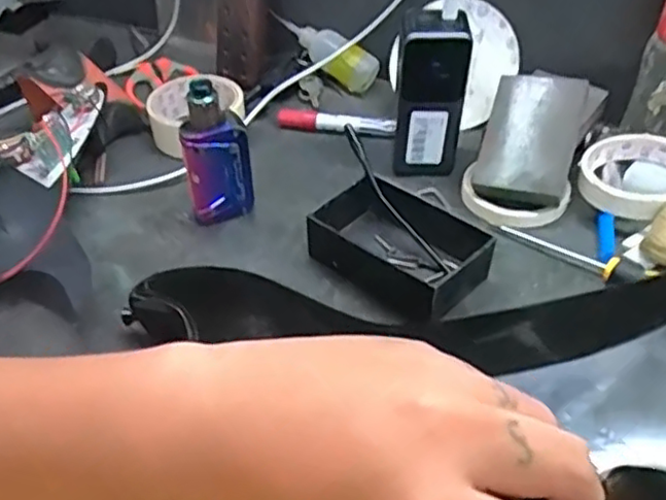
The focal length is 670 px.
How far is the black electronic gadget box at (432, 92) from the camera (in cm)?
56.8
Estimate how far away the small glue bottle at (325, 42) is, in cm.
70.9
